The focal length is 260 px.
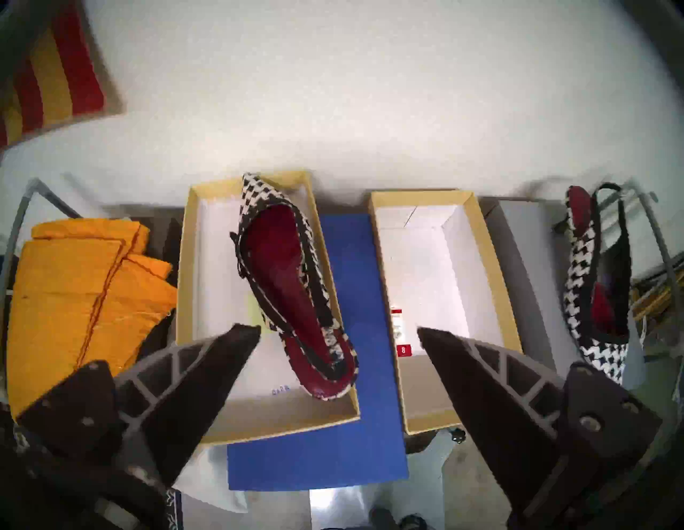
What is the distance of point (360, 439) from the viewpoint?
23.1cm

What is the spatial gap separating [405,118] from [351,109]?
0.062 m

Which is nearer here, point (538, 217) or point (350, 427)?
point (350, 427)

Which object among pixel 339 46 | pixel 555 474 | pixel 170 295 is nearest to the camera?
pixel 555 474

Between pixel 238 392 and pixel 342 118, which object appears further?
pixel 342 118

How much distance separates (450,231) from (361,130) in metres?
0.220

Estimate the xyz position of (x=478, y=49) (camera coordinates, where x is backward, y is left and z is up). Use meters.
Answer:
(-0.197, -0.125, 0.193)

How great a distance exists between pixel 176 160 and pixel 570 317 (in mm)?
503

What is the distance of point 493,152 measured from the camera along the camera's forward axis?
31.9 cm

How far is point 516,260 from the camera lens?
30.9 centimetres

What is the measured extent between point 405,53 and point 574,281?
295 millimetres

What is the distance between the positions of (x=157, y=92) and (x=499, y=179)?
45.2 cm

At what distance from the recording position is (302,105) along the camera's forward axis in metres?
0.253

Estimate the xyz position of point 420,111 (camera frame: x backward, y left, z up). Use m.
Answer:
(-0.263, -0.087, 0.163)

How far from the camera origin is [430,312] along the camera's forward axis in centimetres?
37.7

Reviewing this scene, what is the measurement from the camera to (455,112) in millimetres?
264

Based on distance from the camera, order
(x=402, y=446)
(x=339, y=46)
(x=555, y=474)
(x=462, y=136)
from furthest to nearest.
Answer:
(x=462, y=136) > (x=402, y=446) > (x=339, y=46) > (x=555, y=474)

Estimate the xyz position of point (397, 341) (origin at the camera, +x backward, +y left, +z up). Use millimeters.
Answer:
(-355, -81, -108)

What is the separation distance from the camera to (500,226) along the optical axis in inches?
13.28

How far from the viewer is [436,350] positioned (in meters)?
0.096

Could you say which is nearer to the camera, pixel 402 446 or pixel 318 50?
pixel 318 50

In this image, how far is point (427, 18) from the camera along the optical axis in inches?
6.91
